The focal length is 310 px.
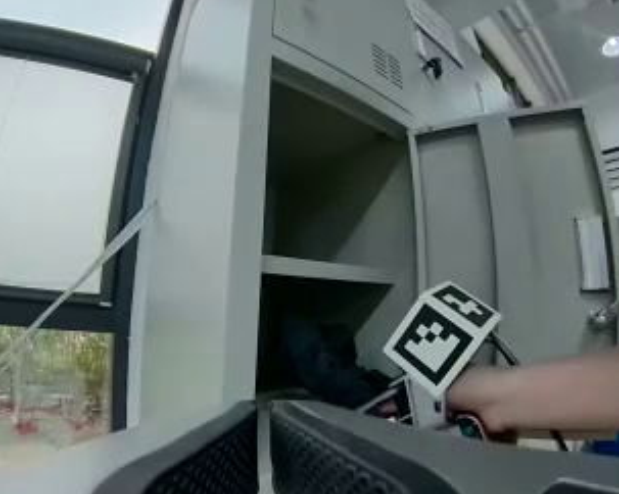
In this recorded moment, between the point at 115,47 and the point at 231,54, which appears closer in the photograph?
the point at 231,54

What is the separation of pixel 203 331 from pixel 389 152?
1.302 feet

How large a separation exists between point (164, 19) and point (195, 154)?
1.015 metres

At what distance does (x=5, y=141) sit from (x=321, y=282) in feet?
3.050

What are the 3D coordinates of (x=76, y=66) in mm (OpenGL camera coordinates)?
(-716, 591, -727)

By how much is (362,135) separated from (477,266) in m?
0.259

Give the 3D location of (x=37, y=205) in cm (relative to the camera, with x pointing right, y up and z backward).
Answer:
(-72.4, 12.0, -63.4)

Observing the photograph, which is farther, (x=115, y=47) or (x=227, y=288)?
(x=115, y=47)

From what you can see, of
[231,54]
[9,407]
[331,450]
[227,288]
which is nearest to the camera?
[331,450]

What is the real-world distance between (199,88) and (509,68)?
6.400 meters

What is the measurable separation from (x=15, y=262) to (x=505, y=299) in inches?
40.35

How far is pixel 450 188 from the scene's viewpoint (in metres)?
0.418

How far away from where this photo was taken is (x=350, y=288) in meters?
0.531

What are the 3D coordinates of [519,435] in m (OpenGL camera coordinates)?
(0.196, -0.166, -0.231)

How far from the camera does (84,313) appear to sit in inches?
25.59

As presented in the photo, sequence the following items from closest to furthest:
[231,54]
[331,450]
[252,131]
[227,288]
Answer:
[331,450], [227,288], [252,131], [231,54]

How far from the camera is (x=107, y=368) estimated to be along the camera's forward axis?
0.677 metres

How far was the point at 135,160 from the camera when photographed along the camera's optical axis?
2.588 ft

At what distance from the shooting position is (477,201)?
0.394 metres

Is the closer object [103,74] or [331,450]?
[331,450]

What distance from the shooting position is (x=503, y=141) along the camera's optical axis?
381 mm

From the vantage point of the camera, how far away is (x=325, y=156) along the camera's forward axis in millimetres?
565

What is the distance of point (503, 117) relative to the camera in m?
0.384
